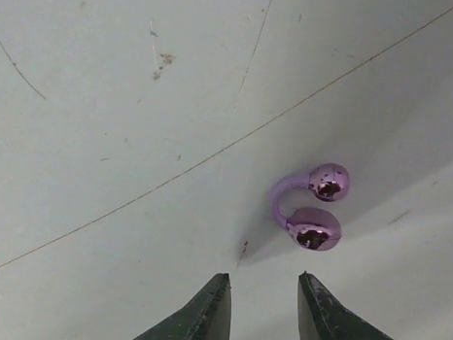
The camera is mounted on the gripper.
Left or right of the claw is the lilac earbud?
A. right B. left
A.
